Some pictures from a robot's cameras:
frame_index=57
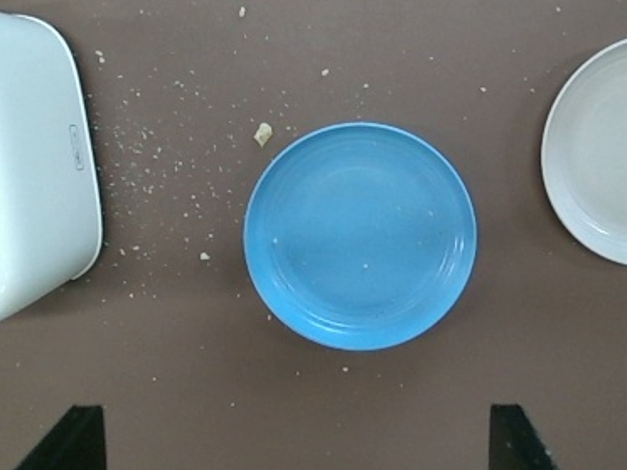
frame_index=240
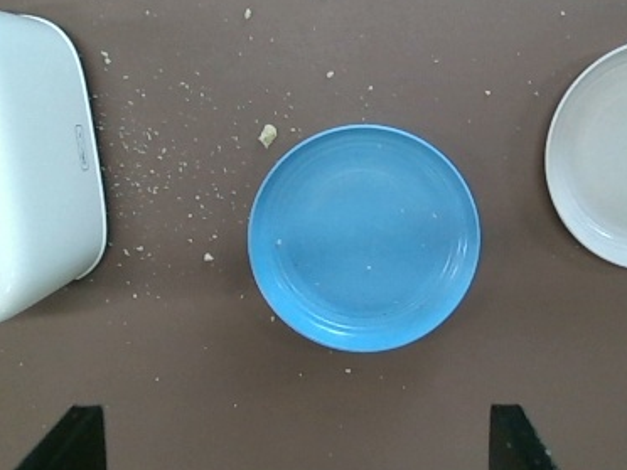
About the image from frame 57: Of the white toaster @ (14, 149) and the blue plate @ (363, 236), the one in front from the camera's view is the white toaster.
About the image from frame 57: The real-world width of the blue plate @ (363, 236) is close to 199 millimeters.
